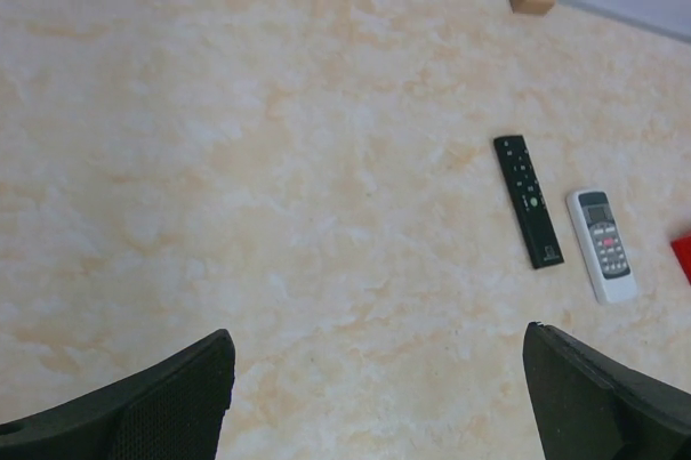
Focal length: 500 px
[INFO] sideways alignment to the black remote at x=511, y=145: Right: 137 millimeters.
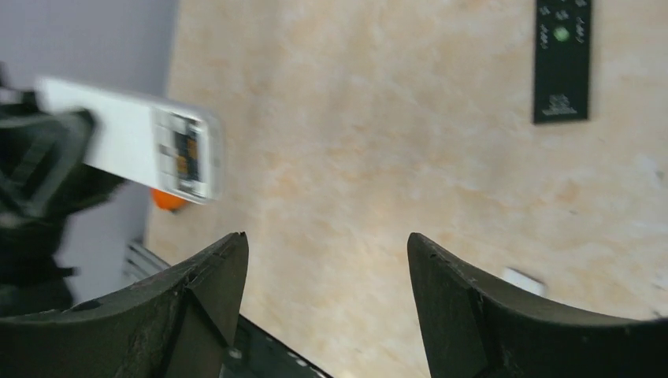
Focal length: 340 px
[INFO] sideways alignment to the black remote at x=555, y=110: Right: 186 millimeters.
